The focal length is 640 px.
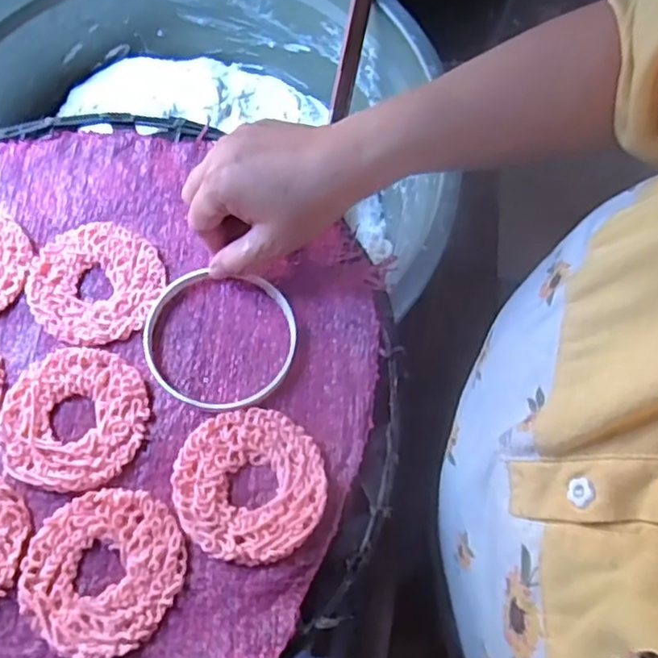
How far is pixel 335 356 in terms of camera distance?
1.273ft

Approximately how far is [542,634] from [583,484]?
0.063m

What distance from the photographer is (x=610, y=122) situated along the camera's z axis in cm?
34.6

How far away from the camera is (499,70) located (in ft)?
1.144

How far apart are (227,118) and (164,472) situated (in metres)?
0.337

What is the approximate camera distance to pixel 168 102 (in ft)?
1.809

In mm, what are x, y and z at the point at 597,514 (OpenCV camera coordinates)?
(107, 73, 270)

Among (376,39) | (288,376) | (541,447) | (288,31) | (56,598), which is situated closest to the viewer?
(541,447)

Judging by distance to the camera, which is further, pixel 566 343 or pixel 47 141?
pixel 47 141

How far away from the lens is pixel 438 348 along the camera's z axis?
2.062 ft

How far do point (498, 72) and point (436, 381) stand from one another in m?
0.336

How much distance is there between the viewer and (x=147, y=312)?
15.30 inches

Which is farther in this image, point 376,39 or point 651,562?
point 376,39

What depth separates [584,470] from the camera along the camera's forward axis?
28.0 centimetres

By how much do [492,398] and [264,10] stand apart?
1.374 feet

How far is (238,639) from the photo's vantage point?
1.092 feet

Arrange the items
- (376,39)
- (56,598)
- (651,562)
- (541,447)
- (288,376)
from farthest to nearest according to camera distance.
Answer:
(376,39) → (288,376) → (56,598) → (541,447) → (651,562)

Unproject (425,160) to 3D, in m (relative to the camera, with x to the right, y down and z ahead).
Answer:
(0.052, -0.093, 0.346)

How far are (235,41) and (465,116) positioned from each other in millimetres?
341

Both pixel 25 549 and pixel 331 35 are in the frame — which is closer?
pixel 25 549

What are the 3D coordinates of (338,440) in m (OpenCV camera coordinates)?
(0.004, 0.061, 0.372)

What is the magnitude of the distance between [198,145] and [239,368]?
0.523 feet

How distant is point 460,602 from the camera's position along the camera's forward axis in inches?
14.94
